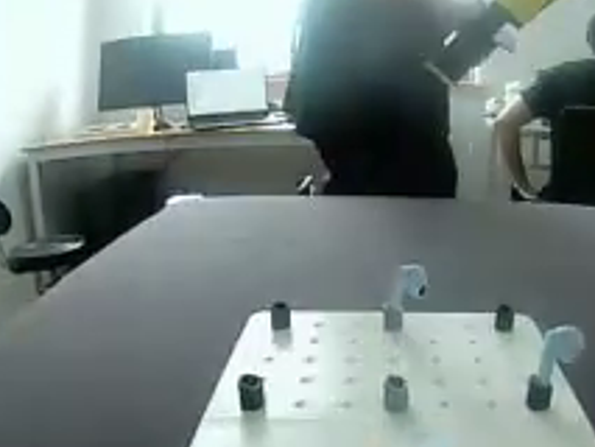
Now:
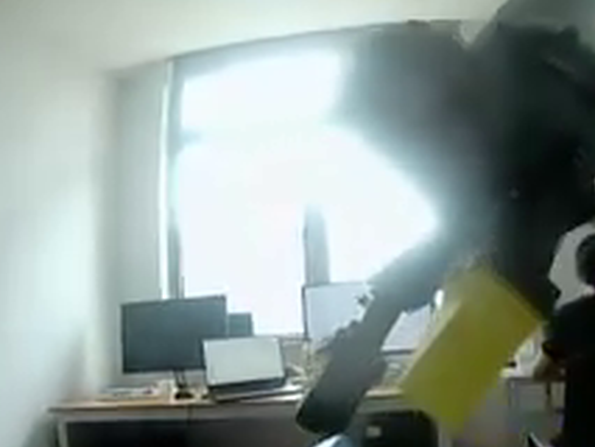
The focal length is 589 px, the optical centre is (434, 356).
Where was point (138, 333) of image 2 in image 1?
[117, 70]
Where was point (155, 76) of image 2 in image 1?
out of view
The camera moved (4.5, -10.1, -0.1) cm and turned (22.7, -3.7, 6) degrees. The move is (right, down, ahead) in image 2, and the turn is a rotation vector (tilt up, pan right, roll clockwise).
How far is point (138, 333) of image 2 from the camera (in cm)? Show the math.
In image 1: (117, 70)
Lens distortion: too large to triangulate
Estimated depth: about 252.3 cm
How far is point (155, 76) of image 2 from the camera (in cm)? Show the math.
In image 1: out of view, so can't triangulate
Estimated depth: about 272.4 cm
